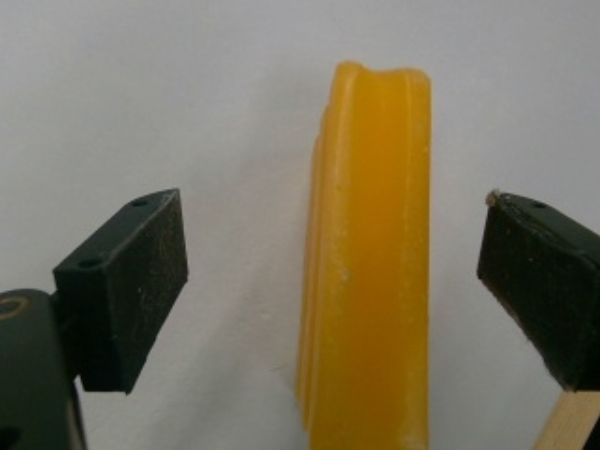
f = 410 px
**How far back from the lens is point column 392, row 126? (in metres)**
0.123 metres

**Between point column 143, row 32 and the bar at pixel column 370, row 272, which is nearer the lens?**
The bar at pixel column 370, row 272

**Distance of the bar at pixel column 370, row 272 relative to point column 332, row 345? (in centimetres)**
2.2 centimetres

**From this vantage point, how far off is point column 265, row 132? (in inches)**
7.5 inches

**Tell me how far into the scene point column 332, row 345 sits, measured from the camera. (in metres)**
0.110 metres

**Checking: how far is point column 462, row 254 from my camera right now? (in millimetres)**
184 millimetres

